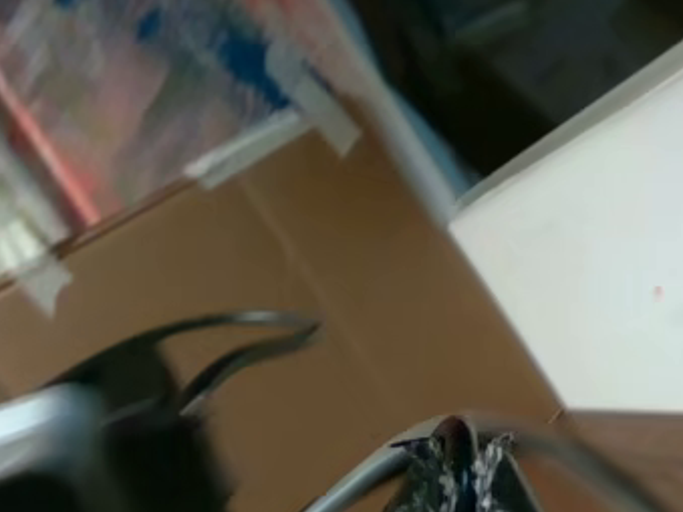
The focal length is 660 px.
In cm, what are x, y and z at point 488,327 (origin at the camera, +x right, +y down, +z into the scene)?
(23.0, 11.1, 99.5)

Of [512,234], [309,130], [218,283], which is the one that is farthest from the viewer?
[309,130]

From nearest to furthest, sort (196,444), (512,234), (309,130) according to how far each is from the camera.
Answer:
(196,444)
(512,234)
(309,130)

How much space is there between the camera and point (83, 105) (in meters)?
0.949

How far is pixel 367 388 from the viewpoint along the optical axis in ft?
3.069

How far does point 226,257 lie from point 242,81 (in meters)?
0.266

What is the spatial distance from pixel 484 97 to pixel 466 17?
0.593 feet

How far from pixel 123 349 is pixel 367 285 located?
827 millimetres

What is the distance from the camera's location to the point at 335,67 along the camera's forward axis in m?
1.041

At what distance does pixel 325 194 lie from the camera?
3.245ft

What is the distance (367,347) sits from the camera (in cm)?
94.8

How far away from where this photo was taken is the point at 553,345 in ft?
3.045

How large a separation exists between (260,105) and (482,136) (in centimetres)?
33.0

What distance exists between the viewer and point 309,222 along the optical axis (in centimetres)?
97.3

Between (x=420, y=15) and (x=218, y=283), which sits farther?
(x=420, y=15)

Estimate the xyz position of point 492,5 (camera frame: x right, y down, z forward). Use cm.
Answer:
(25.1, -41.6, 106.8)

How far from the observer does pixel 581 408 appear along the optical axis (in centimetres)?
95.1

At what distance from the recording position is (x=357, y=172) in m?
1.007

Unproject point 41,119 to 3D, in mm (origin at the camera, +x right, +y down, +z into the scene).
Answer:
(-387, -178, 934)

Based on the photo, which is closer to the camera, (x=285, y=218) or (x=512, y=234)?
(x=512, y=234)

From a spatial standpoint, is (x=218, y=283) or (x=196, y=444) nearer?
(x=196, y=444)

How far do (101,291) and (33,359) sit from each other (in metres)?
0.112

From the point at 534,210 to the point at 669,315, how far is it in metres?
0.210
